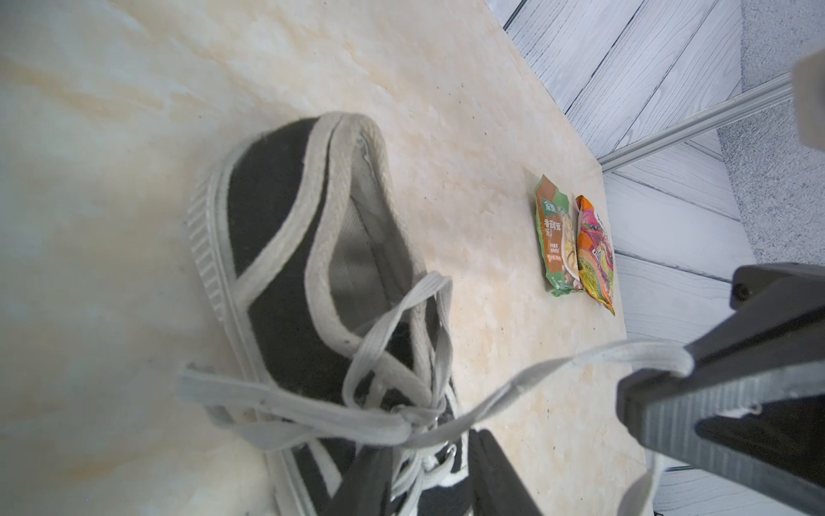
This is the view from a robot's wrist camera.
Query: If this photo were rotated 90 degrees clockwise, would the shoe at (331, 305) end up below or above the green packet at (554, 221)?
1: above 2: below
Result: 1
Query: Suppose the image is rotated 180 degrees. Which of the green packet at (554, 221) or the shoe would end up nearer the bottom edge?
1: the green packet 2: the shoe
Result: 1
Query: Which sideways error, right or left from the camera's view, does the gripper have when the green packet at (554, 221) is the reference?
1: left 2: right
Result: 1
